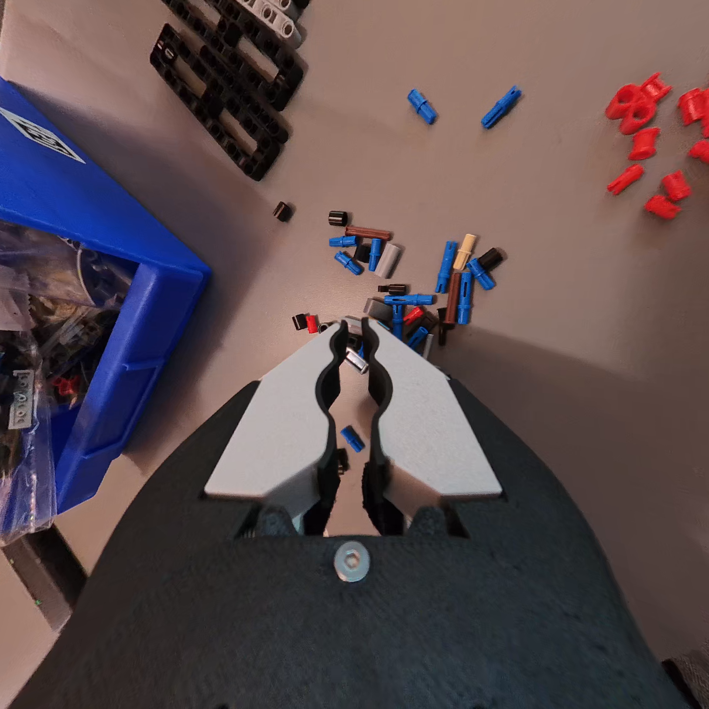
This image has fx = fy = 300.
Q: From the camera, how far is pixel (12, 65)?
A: Its depth is about 0.235 m.
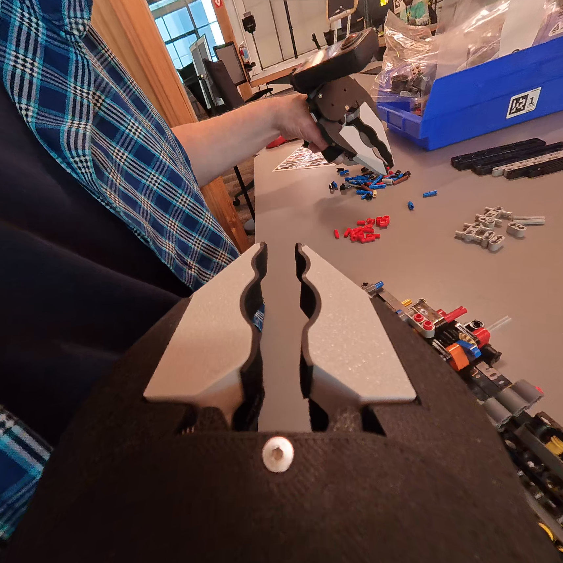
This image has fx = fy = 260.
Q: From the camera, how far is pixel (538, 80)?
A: Its depth is about 0.365 m.
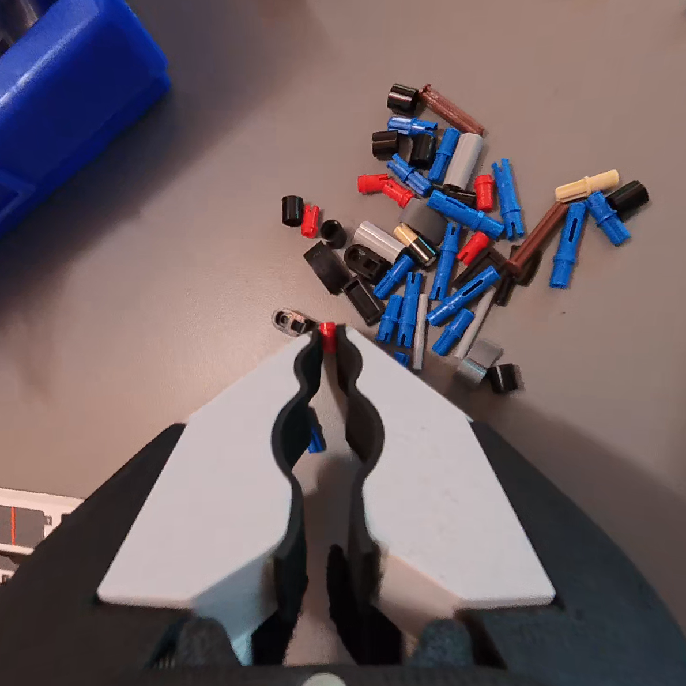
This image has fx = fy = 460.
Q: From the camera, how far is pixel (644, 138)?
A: Its depth is about 0.143 m.
